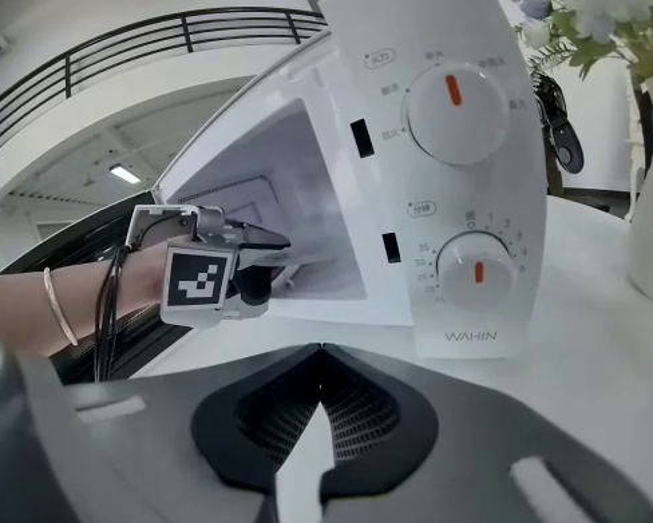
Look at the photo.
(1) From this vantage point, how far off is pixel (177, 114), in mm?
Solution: 1747
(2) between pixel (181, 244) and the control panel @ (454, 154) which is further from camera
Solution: pixel (181, 244)
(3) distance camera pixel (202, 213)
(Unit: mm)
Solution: 173
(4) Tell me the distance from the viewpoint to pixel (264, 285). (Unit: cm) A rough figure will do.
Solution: 22
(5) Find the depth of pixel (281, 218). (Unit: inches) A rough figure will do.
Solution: 19
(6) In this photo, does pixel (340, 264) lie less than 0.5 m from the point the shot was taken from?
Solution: yep
